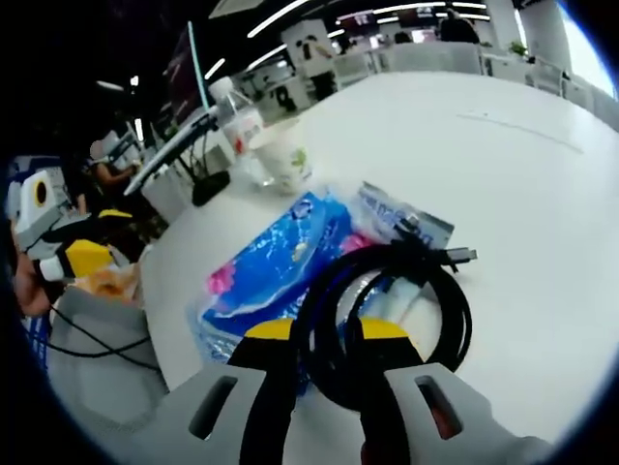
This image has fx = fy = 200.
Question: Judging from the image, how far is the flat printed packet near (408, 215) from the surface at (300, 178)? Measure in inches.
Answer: 5.5

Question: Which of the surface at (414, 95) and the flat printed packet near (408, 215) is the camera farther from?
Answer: surface at (414, 95)

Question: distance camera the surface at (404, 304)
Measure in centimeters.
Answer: 11.6

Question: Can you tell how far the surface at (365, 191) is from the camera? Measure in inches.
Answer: 7.3

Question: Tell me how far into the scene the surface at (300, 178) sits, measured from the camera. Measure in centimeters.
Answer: 23.9

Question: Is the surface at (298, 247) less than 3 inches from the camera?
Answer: no

